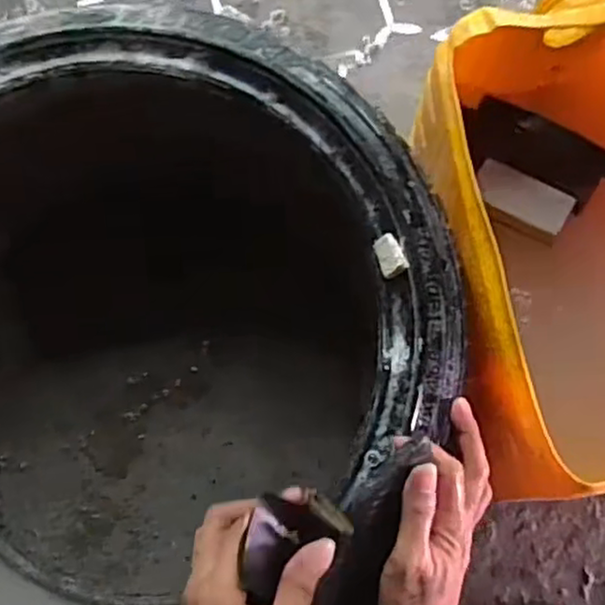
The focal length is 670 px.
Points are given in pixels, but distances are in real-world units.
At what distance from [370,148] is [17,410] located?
1.608 feet

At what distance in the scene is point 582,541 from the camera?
2.234 ft

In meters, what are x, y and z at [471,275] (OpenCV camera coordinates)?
(0.134, -0.019, 0.550)

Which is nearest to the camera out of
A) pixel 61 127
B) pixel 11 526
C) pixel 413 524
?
pixel 413 524

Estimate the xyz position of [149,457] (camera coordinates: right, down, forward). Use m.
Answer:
(-0.172, 0.174, 0.719)

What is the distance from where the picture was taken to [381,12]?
888 mm

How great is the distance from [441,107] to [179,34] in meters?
0.226

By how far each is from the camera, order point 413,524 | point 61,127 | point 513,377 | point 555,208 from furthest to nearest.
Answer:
1. point 61,127
2. point 555,208
3. point 513,377
4. point 413,524

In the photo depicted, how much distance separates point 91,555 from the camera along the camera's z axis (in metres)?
0.680

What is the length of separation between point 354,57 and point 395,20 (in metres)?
0.073

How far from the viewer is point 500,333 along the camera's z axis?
1.701 feet

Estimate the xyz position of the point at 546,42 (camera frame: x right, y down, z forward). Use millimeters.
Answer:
(206, -216, 620)

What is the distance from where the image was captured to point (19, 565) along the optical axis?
0.655m

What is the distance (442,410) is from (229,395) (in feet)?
1.036

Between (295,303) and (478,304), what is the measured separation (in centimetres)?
27.7

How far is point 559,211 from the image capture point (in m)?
0.620

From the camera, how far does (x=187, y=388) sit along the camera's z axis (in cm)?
74.9

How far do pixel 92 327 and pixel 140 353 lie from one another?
69mm

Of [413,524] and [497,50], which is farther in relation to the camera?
[497,50]

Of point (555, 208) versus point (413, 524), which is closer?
point (413, 524)

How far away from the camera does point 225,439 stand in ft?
2.393

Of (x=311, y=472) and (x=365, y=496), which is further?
(x=311, y=472)

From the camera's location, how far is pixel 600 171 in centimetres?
65.3
